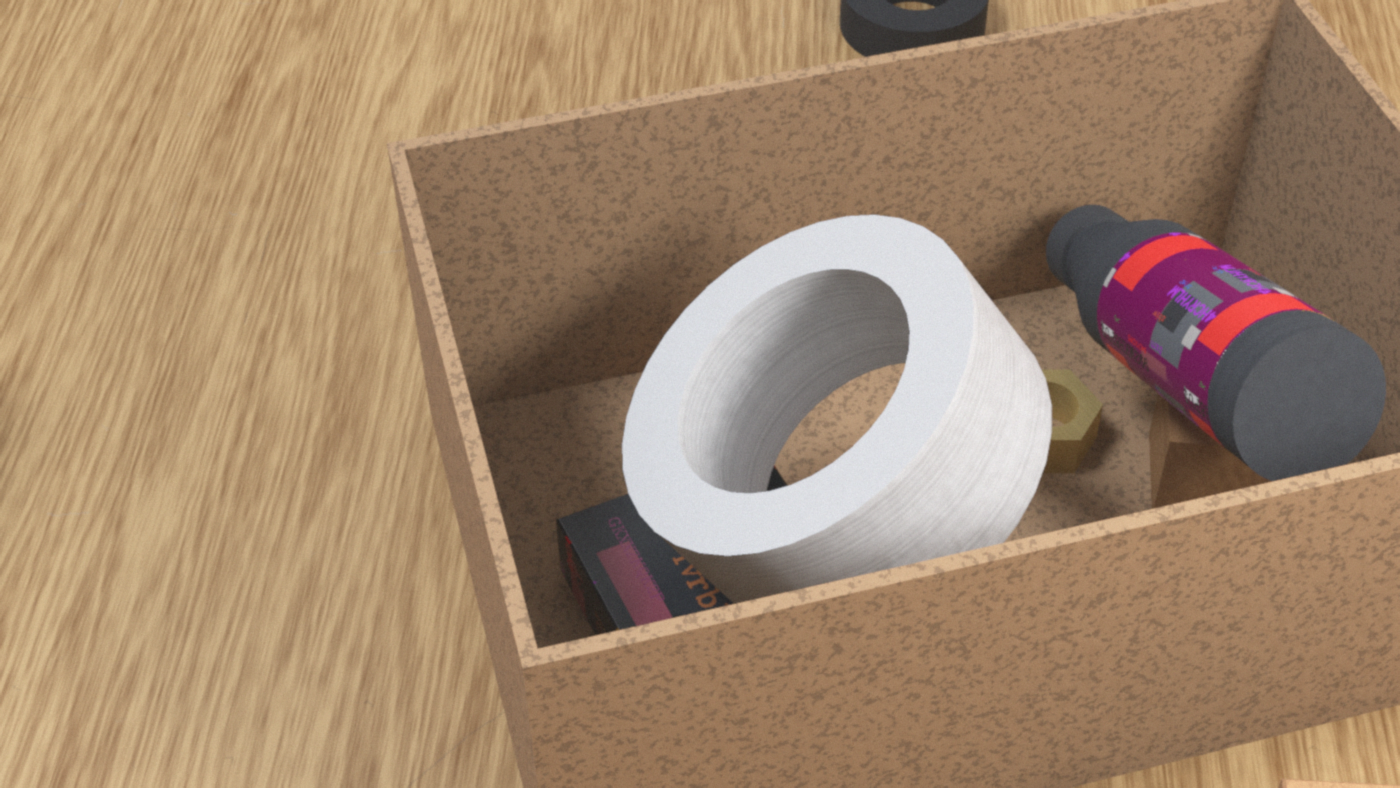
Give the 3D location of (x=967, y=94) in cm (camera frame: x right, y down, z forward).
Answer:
(8.7, -9.7, 64.2)

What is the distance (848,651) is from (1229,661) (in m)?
0.124

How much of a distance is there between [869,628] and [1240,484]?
0.192 metres

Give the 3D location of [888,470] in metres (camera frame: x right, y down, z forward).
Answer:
(0.049, 0.020, 0.514)

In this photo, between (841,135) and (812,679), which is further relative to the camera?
(841,135)

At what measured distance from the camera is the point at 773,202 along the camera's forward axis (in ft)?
2.144

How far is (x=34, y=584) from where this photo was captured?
63.7cm

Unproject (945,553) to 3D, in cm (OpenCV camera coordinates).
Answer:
(6.6, 4.3, 53.3)

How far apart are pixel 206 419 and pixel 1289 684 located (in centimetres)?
36.7

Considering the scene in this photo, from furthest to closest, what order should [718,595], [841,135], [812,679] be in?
[841,135] > [718,595] > [812,679]

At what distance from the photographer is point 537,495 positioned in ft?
2.154

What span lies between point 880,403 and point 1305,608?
18.2 centimetres

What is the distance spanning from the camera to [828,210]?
2.174 ft

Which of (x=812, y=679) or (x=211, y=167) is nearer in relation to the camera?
(x=812, y=679)

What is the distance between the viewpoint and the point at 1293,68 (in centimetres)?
65.3

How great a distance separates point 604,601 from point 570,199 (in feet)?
0.425

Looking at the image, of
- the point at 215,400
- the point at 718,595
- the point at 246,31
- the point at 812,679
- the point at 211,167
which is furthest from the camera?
the point at 246,31

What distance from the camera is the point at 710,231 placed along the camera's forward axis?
655 millimetres

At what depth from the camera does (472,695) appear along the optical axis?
1.988 feet

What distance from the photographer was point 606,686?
1.579 feet

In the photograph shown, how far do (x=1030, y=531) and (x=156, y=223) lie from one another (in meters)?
0.351

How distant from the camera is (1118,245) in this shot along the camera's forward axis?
2.051ft
